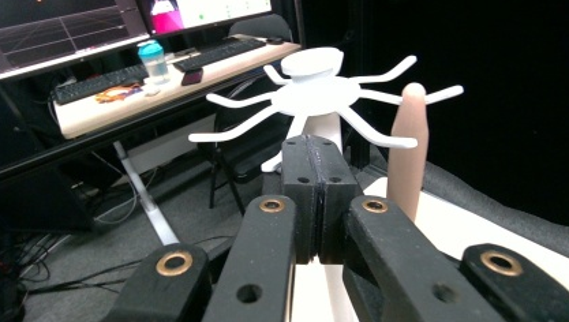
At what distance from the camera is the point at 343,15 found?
1372 mm

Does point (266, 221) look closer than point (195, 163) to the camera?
Yes

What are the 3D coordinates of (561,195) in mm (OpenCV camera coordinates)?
(1044, 131, 1101)

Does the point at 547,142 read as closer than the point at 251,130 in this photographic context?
Yes

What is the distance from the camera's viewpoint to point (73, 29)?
48.78 inches

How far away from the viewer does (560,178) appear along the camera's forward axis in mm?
1078

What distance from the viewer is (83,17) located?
49.11 inches

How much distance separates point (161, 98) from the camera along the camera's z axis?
3.588ft

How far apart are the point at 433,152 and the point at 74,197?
5.764ft

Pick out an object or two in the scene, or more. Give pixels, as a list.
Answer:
- hook ring (315,94)

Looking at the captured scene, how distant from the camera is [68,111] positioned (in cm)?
110.0

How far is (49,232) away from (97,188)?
0.418m

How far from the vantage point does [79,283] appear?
1.379 m

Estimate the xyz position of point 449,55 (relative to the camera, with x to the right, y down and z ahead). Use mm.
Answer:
(657, -421, 1167)

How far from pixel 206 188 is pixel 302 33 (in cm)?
107.0

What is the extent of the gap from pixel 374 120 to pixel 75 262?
1.745m

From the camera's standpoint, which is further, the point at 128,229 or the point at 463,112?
the point at 128,229

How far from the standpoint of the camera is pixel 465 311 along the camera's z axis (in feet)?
0.151
